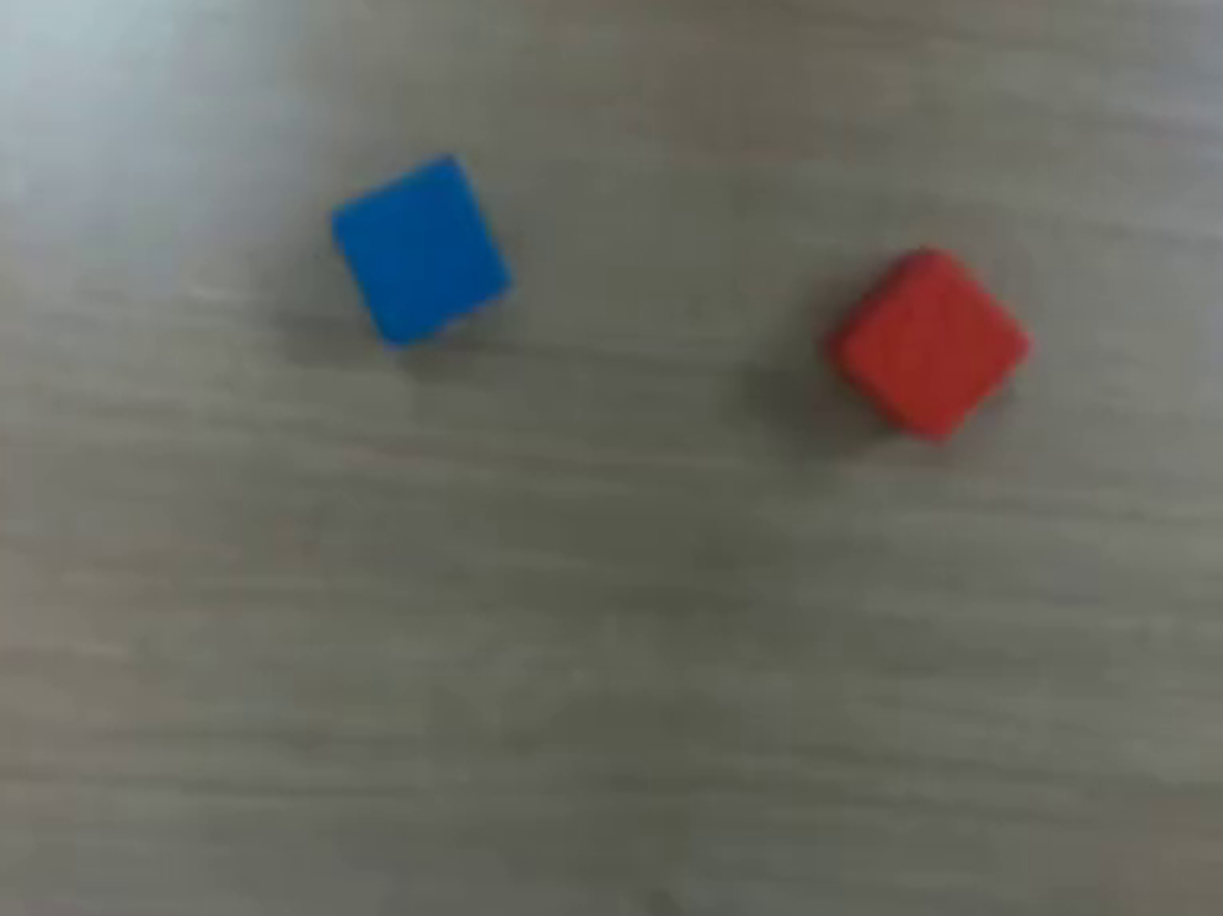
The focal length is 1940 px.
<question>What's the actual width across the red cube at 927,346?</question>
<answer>about 28 millimetres</answer>
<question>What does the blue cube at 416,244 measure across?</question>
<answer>about 25 millimetres</answer>
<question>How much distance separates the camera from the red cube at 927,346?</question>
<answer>about 352 millimetres</answer>
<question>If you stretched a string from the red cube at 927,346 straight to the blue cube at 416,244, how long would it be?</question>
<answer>about 94 millimetres</answer>
